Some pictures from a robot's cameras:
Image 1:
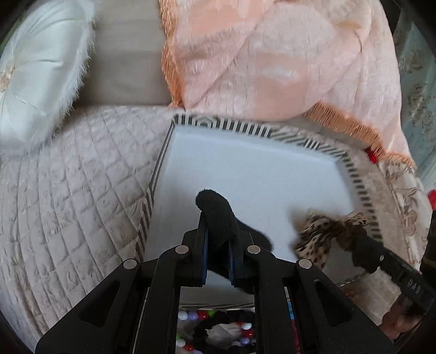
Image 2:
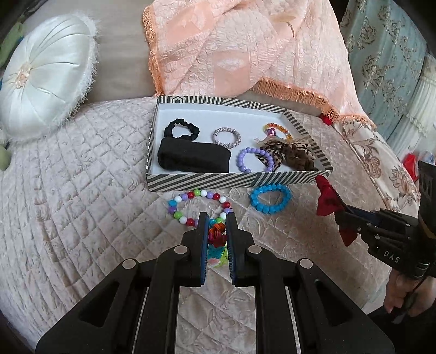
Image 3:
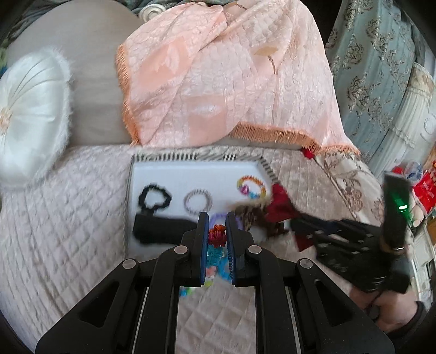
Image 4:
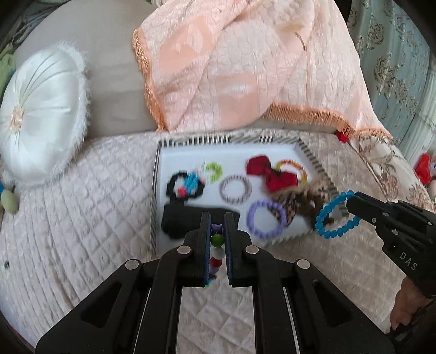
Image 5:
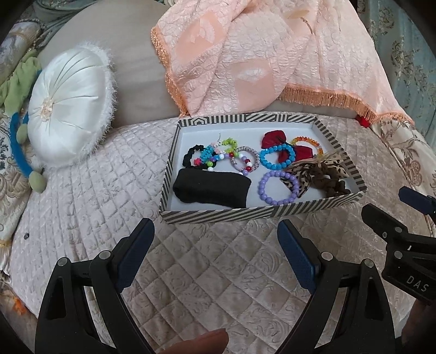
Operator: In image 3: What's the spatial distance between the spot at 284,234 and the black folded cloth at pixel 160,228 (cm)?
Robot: 23.6 centimetres.
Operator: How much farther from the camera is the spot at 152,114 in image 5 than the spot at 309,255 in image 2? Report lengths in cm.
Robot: 28.5 centimetres.
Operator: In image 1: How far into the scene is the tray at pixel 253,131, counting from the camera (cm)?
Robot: 24.4 centimetres.
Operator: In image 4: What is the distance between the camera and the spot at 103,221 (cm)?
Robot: 23.3 centimetres.
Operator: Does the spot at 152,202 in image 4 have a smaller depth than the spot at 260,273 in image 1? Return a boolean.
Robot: False
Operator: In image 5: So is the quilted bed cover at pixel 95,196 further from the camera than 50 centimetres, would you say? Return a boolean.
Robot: False
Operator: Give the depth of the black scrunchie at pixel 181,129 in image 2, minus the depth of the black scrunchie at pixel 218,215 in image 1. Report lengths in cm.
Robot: 21.0 centimetres.
